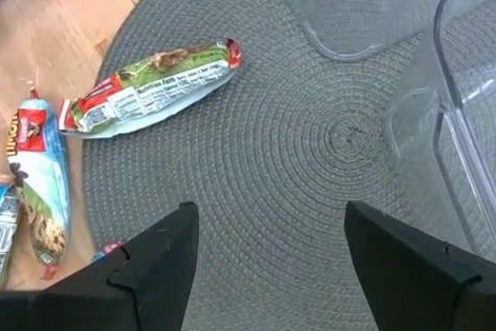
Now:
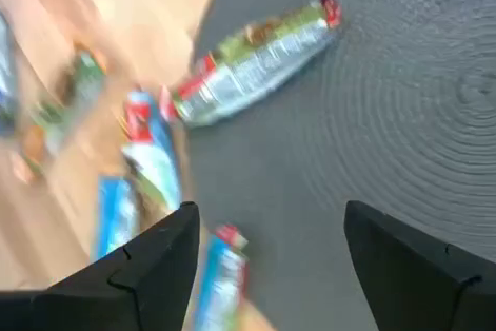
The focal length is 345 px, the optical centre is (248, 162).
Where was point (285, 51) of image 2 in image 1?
[189, 81]
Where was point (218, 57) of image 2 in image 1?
[125, 78]
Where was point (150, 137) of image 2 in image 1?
[41, 146]
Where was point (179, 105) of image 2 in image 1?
[78, 118]
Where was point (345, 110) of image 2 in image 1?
[239, 142]
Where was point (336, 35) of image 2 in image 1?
[237, 74]
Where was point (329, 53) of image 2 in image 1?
[229, 89]
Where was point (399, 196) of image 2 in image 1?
[277, 223]
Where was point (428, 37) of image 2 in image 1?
[311, 90]
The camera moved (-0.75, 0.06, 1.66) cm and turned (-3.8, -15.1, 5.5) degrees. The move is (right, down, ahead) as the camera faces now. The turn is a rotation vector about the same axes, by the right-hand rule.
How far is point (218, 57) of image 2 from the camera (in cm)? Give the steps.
In image 1: (125, 78)
Lens distortion: small
Without the rotation = (125, 78) rotated by (3.8, 15.1, -5.5) degrees = (211, 66)
Parallax in y = 66 − 57 = 9 px, too small to triangulate
Depth by eye ≈ 22.1 cm
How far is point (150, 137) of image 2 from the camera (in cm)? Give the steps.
In image 1: (41, 146)
Lens distortion: small
Without the rotation = (41, 146) rotated by (3.8, 15.1, -5.5) degrees = (148, 140)
Parallax in y = 140 − 137 = 3 px, too small to triangulate
Depth by eye ≈ 24.2 cm
